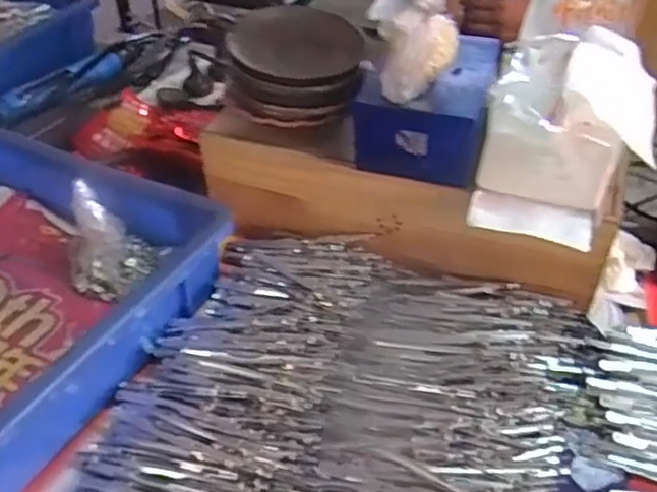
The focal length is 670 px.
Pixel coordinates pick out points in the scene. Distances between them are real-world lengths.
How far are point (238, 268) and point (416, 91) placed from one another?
0.642 feet

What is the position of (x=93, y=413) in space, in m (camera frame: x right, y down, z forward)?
(-0.161, 0.114, 0.460)

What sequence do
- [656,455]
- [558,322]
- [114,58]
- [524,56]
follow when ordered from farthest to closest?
[114,58] → [524,56] → [558,322] → [656,455]

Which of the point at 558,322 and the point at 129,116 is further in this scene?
the point at 129,116

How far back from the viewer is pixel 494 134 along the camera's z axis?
47.3cm

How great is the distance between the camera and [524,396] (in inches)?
17.60

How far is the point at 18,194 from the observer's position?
24.82 inches

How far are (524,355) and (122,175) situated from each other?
14.08 inches

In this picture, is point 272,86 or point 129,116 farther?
point 129,116

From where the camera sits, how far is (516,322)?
1.606 ft

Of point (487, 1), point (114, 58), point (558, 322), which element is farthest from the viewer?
point (487, 1)

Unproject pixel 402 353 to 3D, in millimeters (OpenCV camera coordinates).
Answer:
(53, 77, 483)

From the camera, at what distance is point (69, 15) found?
2.754 feet

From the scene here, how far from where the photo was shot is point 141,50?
84.9 centimetres

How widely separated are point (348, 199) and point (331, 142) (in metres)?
0.049

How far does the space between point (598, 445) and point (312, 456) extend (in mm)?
190

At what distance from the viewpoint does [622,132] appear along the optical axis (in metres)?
0.452

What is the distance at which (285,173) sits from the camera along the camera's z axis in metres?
0.569

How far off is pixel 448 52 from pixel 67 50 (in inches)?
21.73

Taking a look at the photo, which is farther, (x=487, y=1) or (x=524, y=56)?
(x=487, y=1)

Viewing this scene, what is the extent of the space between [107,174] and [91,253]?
72 millimetres

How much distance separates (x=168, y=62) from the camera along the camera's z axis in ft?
2.754

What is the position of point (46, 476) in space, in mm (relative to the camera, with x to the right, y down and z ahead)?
(-181, 148, 432)
